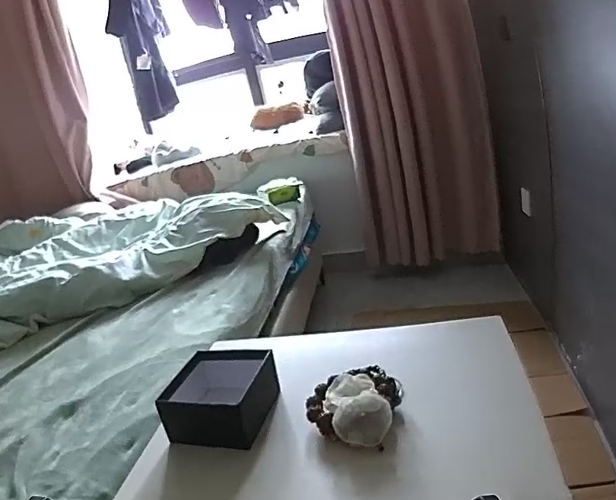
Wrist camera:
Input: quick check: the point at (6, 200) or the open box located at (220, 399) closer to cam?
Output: The open box located at (220, 399)
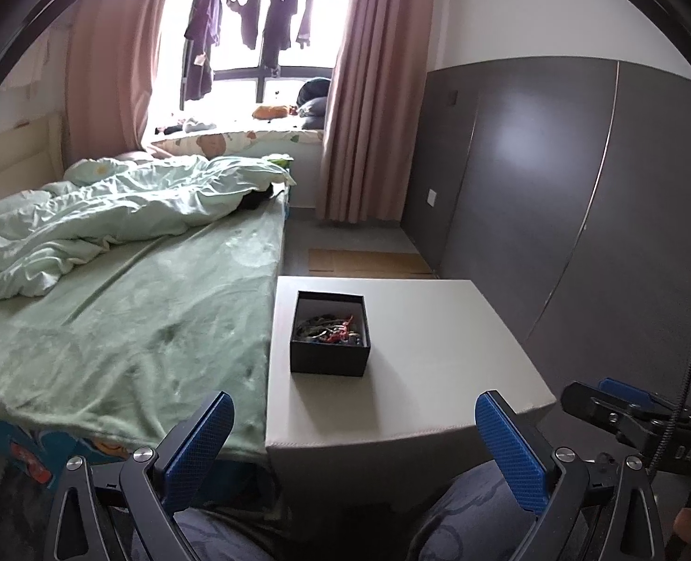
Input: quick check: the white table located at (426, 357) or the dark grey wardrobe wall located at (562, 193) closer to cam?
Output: The white table
